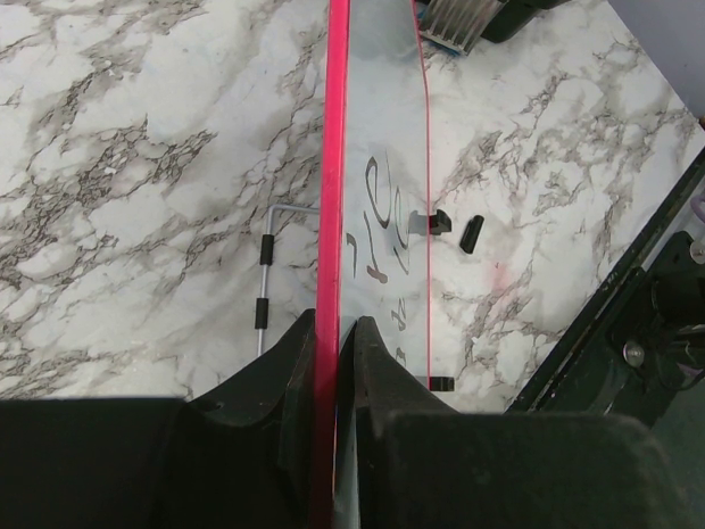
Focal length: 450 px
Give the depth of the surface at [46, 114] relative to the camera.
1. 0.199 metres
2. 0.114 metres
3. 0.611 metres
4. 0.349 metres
4.
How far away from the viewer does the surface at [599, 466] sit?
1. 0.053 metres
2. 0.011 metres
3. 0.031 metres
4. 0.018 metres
3.
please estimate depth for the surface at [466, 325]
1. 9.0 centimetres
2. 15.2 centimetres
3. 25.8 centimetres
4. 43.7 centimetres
4.
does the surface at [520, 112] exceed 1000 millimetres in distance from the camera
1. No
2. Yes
1.
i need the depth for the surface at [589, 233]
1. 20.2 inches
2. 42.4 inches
1.
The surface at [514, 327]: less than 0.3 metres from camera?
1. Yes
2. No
2.
